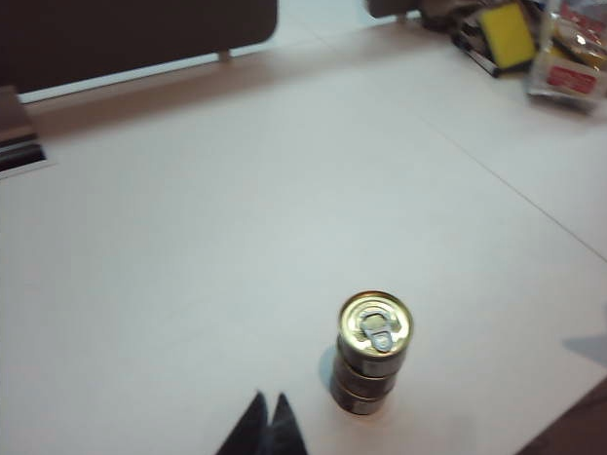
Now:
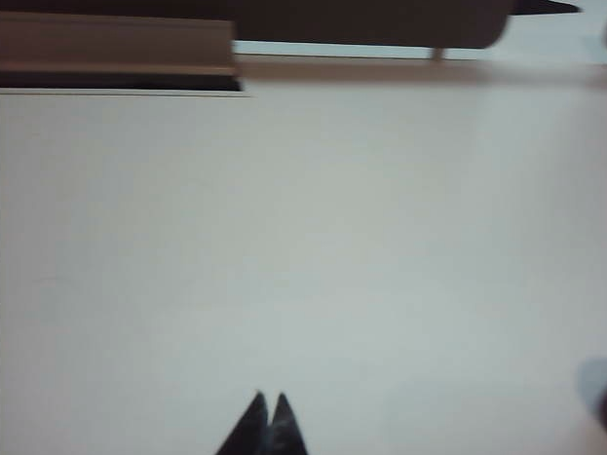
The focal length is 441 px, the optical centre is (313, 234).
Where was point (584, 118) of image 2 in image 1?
[347, 108]
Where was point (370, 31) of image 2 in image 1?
[154, 54]
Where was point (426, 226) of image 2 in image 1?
[227, 271]
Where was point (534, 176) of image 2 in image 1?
[305, 191]
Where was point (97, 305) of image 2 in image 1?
out of view
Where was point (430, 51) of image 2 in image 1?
[216, 55]
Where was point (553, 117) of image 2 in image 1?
[323, 114]
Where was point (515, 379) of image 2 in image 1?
[287, 380]
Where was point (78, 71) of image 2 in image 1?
out of view
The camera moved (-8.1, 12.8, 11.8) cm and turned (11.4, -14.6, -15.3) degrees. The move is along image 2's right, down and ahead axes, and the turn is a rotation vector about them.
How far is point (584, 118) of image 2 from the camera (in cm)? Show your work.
In image 1: (347, 108)
Lens distortion: small
Without the rotation = (347, 108) rotated by (-11.4, 14.6, 15.3) degrees = (483, 223)
Parallax in y = 223 - 118 = 105 px
Pixels from centre = 223 - 234 = -11 px
Depth = (focal length * move down - pixels from centre * move ahead) / parallax = (441 * 12.8 - (-11) * 11.8) / 105 = (5644.8 - (-129.8)) / 105 = 5774.6 / 105 = 55.0 cm
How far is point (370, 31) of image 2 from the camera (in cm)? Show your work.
In image 1: (154, 54)
Lens distortion: small
Without the rotation = (154, 54) rotated by (-11.4, 14.6, 15.3) degrees = (313, 137)
Parallax in y = 137 - 31 = 106 px
Pixels from centre = 137 - 234 = -97 px
Depth = (focal length * move down - pixels from centre * move ahead) / parallax = (441 * 12.8 - (-97) * 11.8) / 106 = (5644.8 - (-1144.6)) / 106 = 6789.4 / 106 = 64.1 cm
